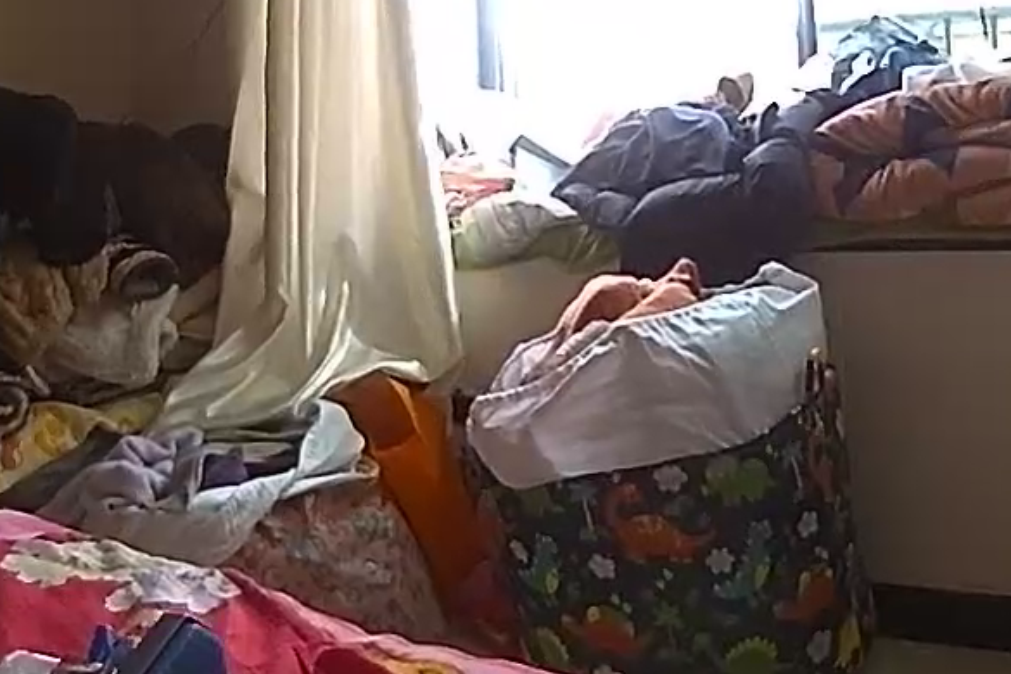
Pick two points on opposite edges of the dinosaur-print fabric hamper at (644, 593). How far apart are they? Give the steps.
Actual size ≈ 49.5 cm
Endpoints: (521, 628), (854, 534)
Apparent size = √((854 − 521)² + (628 − 534)²) = 346 px
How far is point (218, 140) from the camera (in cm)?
222.5
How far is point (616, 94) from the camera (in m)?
2.605
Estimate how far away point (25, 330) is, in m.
1.648
